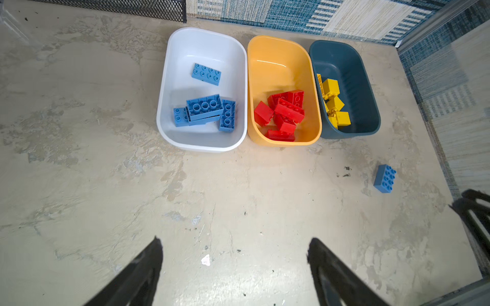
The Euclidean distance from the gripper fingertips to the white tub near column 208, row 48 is 407 mm.
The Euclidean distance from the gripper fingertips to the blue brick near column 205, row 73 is 375 mm.
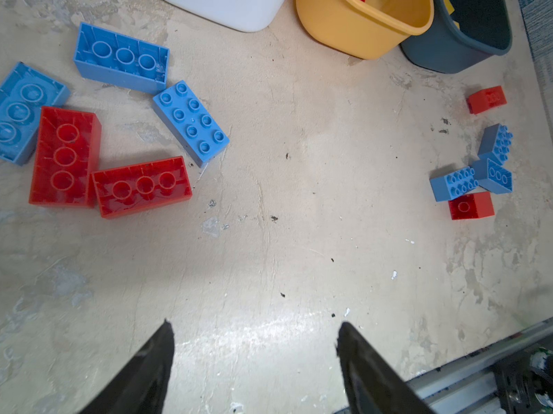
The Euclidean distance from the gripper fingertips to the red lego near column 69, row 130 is 184 mm.
